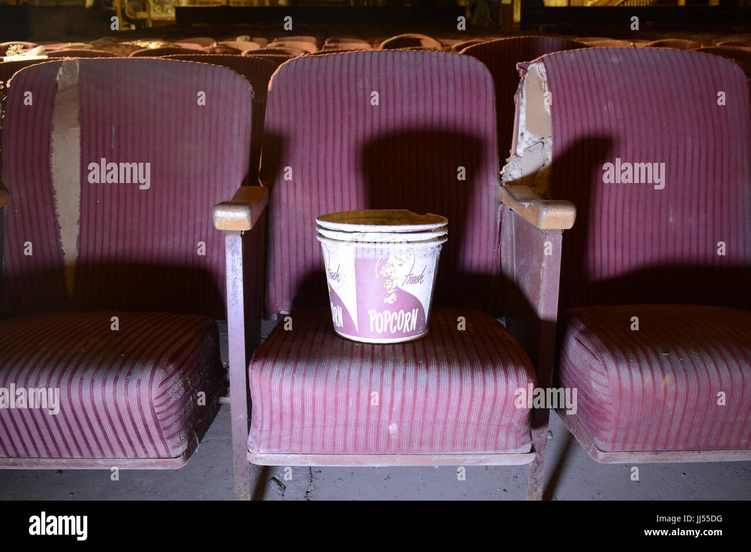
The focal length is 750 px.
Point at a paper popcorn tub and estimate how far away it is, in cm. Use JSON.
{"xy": [380, 271], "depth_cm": 120.0}
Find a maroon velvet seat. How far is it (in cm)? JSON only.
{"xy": [469, 272], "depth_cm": 154.1}
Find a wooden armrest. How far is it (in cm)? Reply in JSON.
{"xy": [538, 208], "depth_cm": 122.3}
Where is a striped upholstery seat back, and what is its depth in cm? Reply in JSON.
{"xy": [382, 163], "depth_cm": 153.6}
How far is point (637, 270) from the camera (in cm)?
153.1
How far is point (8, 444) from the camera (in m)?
1.180
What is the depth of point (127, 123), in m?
1.551
